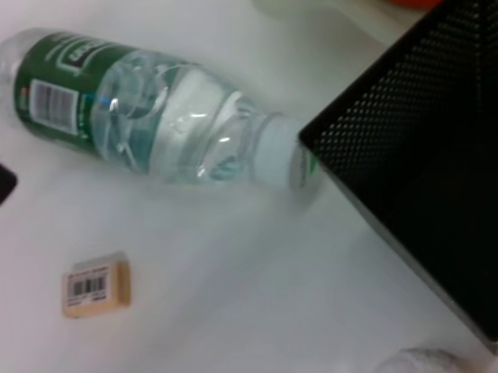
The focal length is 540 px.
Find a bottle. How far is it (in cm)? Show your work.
Location: (150, 111)
Opposite edges: (141, 172), (174, 56)
Size in the image = √((174 - 141)² + (172 - 56)²) = 121 px
Real size ≈ 5.6 cm
Depth = focal length × real size / size in the image = 540 × 5.6 / 121 = 25.0 cm
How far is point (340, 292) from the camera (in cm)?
24.1
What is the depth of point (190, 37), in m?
0.324
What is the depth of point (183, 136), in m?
0.242
